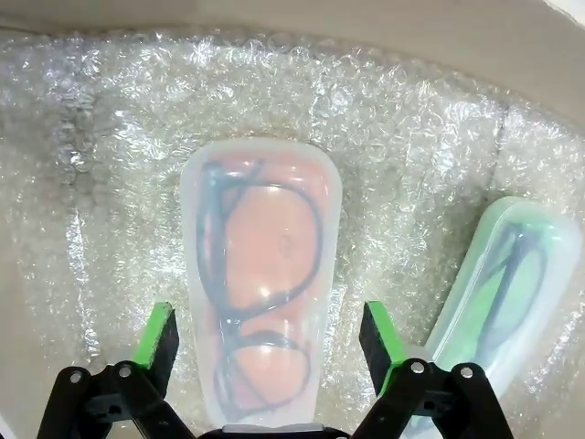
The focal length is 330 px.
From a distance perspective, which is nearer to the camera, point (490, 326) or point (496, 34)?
point (496, 34)

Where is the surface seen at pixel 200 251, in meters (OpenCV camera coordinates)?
(-0.044, 0.012, 0.151)

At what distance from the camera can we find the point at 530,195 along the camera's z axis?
0.139 metres

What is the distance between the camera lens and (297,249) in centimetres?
14.9

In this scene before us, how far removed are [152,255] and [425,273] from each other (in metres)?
0.137

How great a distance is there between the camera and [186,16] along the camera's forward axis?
0.330ft

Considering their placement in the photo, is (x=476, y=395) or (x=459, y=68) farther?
(x=459, y=68)

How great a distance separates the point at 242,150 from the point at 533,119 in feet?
0.456

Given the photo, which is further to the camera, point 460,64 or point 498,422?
point 460,64

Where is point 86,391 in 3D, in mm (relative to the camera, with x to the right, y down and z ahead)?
(-60, 48, 74)

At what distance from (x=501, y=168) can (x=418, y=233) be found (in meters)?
0.054

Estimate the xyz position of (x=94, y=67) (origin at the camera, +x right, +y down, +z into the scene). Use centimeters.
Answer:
(-9.2, -7.3, 12.1)

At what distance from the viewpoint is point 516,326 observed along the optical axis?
140 mm

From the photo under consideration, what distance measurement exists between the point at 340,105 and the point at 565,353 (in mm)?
231

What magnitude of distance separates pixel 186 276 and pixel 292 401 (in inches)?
3.89

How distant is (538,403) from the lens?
0.584 ft

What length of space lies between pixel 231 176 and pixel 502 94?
126 millimetres

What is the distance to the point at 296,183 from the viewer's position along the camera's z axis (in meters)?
0.138

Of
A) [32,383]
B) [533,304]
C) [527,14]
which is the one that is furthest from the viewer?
[32,383]

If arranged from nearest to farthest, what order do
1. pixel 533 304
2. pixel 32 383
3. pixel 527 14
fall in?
pixel 527 14 < pixel 533 304 < pixel 32 383

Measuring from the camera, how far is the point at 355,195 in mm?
143

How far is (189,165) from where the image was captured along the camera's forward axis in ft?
0.459

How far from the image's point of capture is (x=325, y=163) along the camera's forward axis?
0.453 ft
